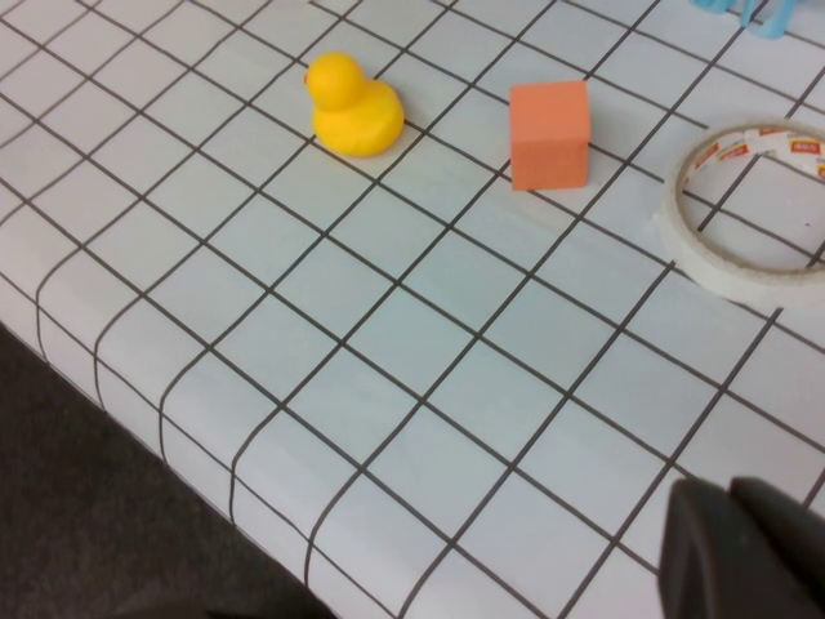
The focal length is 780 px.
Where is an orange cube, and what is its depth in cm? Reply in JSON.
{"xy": [548, 112], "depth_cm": 36.1}
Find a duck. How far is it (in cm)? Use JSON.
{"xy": [359, 110], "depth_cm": 39.7}
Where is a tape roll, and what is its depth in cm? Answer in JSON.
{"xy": [792, 142], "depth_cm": 36.9}
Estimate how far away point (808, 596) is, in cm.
8.2
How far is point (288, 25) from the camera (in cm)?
46.5
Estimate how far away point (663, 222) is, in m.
0.359
